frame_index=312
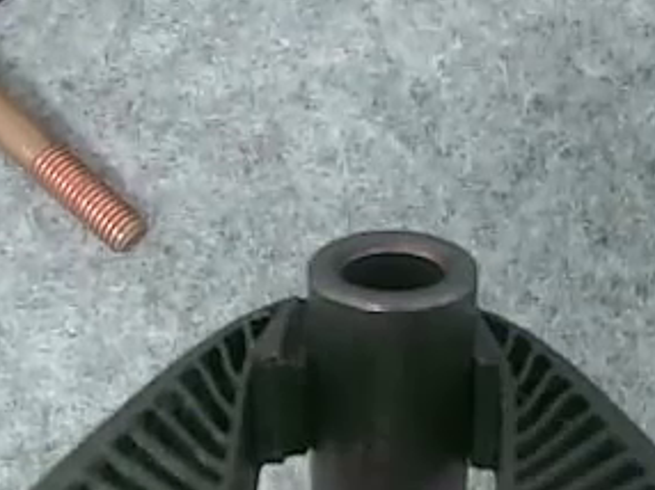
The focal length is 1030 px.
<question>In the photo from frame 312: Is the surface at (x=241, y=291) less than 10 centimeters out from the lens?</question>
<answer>No.</answer>
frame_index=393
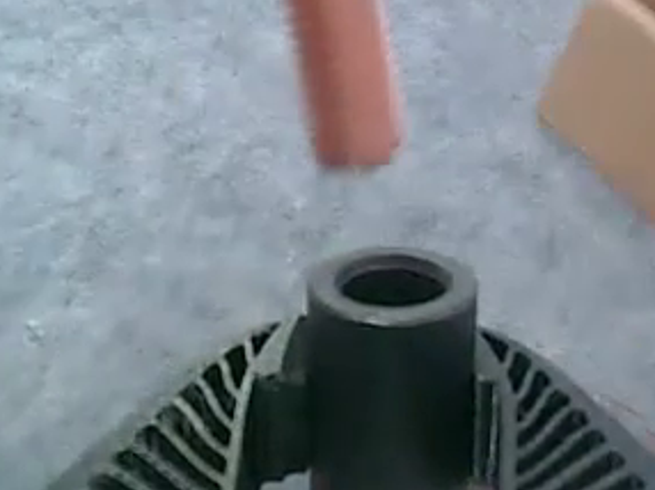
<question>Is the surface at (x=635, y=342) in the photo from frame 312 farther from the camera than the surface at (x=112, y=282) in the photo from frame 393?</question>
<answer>No.</answer>
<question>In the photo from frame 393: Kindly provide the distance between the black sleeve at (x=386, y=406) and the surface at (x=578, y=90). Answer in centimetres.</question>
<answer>28.1 centimeters.</answer>
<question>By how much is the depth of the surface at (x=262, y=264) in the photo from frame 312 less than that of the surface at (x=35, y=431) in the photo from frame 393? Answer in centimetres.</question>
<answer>5.4 centimeters.</answer>
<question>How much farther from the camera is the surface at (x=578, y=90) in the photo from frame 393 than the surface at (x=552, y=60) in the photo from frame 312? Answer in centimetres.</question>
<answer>14.9 centimeters.</answer>
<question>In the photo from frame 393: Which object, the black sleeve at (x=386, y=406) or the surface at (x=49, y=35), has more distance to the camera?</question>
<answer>The surface at (x=49, y=35).</answer>
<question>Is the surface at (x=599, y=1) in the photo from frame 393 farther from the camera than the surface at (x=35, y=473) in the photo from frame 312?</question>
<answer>Yes.</answer>
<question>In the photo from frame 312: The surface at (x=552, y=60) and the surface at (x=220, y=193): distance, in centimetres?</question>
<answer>8.0 centimeters.</answer>
